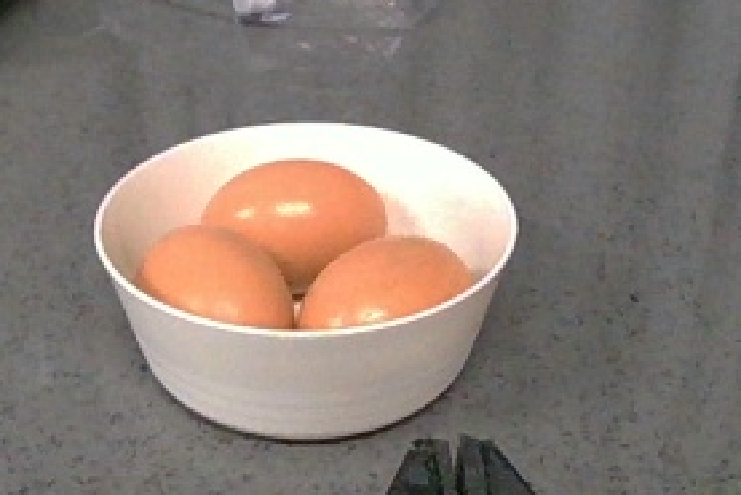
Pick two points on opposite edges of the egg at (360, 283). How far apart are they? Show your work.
Physical size ≈ 4.4 cm
Edges: (305, 296), (462, 261)
Size in pixels = √((462 - 305)² + (296 - 261)²) = 161 px
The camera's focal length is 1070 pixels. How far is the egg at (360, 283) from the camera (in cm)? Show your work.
Depth = focal length · physical size / size in pixels = 1070 · 4.4 / 161 = 29.2 cm
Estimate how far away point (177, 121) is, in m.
0.474
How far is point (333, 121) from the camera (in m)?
0.477
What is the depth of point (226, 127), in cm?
47.0
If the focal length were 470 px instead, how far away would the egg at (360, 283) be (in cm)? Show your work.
Depth = focal length · physical size / size in pixels = 470 · 4.4 / 161 = 12.8 cm
